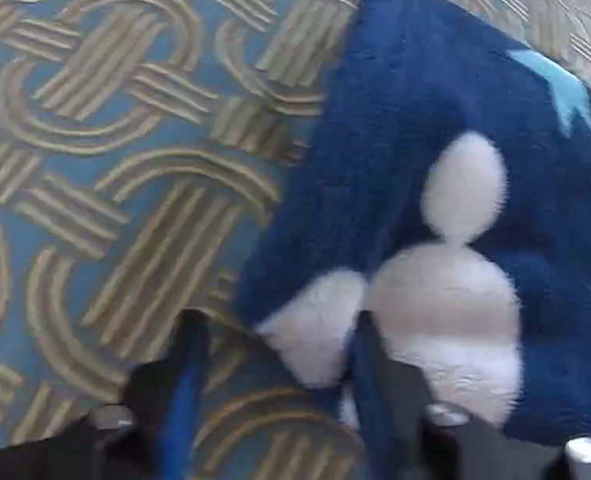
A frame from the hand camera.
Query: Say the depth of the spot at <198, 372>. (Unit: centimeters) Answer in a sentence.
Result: From the lens, the spot at <198, 372> is about 10.4 centimeters away.
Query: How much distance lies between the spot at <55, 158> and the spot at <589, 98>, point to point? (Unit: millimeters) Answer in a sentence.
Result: Going straight from the spot at <55, 158> to the spot at <589, 98> covers 203 millimeters.
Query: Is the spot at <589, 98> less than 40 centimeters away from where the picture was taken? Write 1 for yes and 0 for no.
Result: 1
